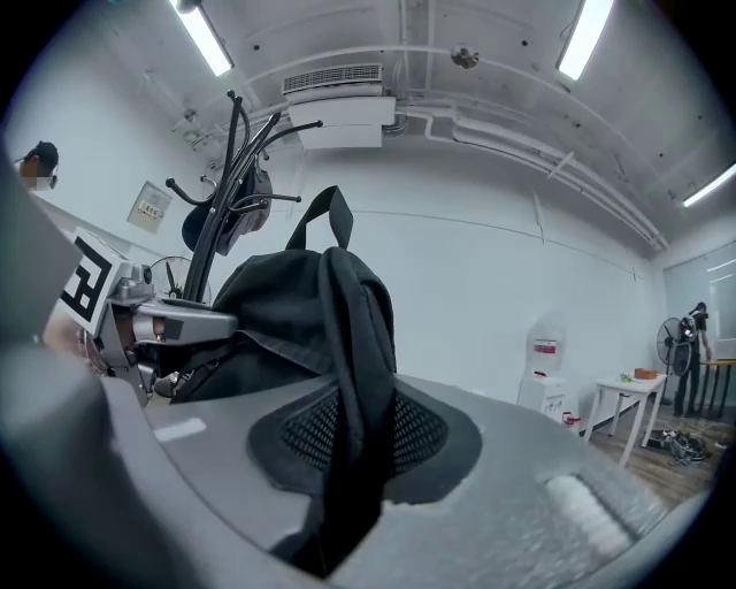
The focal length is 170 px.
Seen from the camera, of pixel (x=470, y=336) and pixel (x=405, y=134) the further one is pixel (x=405, y=134).
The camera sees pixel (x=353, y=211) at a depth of 1.4m.
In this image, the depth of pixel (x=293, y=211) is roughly 1.5m.
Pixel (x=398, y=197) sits 1.4m from the camera.
